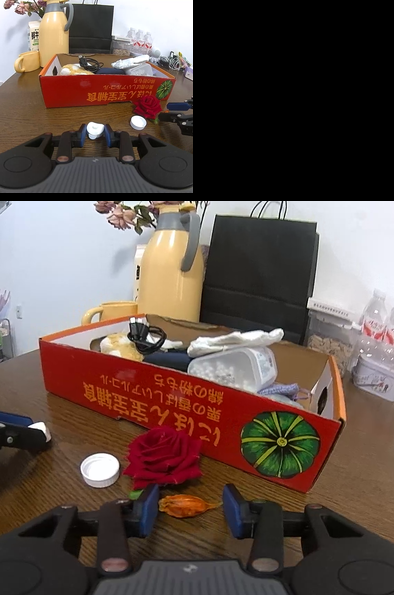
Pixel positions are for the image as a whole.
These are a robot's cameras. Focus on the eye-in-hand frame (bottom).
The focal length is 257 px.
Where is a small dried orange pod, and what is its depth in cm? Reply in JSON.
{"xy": [187, 506], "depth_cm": 15.9}
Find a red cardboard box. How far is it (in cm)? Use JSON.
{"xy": [176, 401], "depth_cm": 20.4}
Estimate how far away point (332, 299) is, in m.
0.506
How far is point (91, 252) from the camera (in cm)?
80.0
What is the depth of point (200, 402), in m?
0.193
